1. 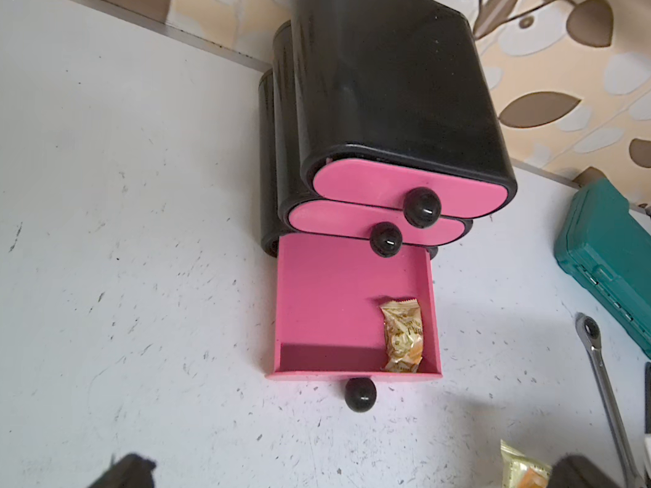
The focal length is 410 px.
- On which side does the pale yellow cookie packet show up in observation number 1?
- Right
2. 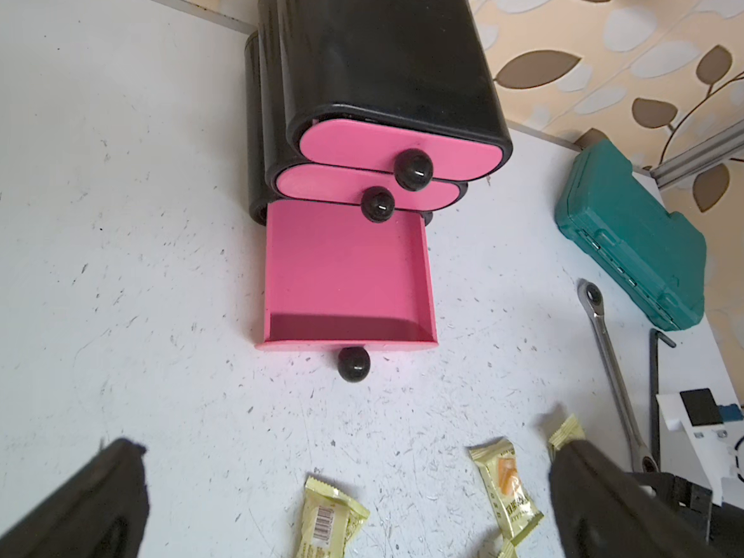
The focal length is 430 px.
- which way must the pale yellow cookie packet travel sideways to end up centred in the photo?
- Left
